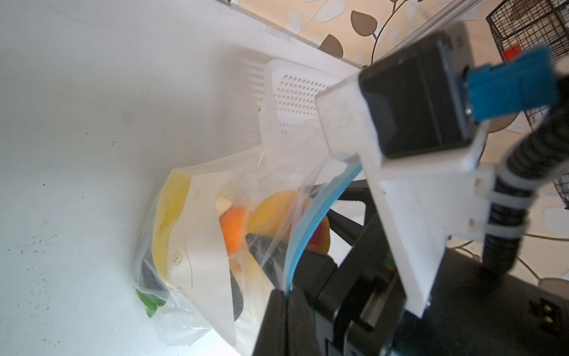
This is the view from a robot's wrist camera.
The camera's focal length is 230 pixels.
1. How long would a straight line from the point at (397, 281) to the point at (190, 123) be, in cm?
35.6 cm
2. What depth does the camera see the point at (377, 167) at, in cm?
7.8 cm
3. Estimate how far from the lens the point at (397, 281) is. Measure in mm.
98 mm
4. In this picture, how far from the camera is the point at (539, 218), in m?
0.470 m
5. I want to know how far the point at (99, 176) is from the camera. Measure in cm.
28.3 cm
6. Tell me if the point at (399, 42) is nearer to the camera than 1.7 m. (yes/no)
yes
